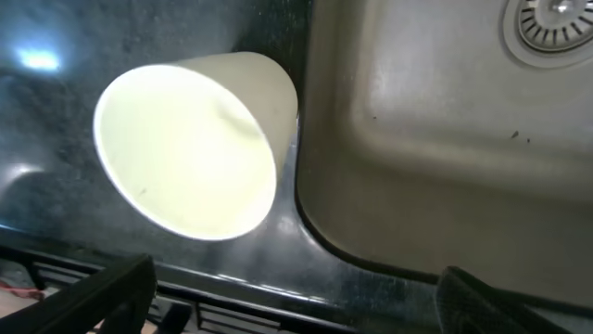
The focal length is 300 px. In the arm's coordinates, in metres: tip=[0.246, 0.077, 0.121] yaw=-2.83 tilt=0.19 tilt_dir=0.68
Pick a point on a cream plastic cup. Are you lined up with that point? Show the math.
Cream plastic cup: at (188, 186)
Where the gripper would land: (345, 67)
Gap right in the picture ≈ -0.061 m
Gap up in the picture ≈ -0.004 m
Picture right, in the arm's axes = (cos(yaw), sin(yaw)) = (cos(-2.83), sin(-2.83)) = (-0.952, -0.307)
Picture up, in the arm's axes = (-sin(yaw), cos(yaw)) = (0.307, -0.952)
Move = gap right × picture right + gap up × picture up = -0.061 × (-0.952, -0.307) + (-0.004) × (0.307, -0.952) = (0.057, 0.023) m
Goal = tip + move = (0.246, 0.077) + (0.057, 0.023) = (0.303, 0.100) m
Length of the move = √(0.057² + 0.023²) = 0.061 m
Lined up (within 0.02 m)? 0.061 ≥ 0.02, so no
